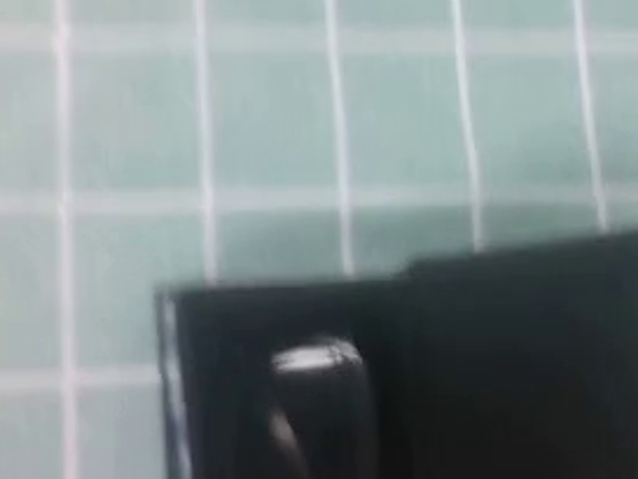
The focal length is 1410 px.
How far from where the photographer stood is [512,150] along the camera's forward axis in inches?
17.53

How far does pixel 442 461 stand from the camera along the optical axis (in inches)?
14.92

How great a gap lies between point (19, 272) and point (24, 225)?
0.01 metres

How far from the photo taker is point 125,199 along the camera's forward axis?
0.42 metres

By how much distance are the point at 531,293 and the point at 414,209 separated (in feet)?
0.24

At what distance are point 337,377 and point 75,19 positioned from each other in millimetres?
138

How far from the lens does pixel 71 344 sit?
1.352 ft

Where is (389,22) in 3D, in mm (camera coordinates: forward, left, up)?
(446, -22, 69)

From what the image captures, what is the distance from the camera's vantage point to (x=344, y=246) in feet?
1.41

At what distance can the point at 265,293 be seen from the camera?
15.11 inches

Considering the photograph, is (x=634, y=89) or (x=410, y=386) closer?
(x=410, y=386)

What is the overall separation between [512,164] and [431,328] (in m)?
0.08

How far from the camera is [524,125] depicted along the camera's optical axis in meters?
0.45

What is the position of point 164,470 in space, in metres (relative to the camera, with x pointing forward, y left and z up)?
(0.409, 0.043, -0.065)

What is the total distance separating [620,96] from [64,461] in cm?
20.6

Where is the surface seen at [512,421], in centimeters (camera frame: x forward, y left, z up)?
(37.1, -5.1, -4.8)

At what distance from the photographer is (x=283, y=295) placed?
1.260 ft

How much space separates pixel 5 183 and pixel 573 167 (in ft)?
0.57

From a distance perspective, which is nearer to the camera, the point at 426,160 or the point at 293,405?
the point at 293,405

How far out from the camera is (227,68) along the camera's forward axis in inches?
17.13
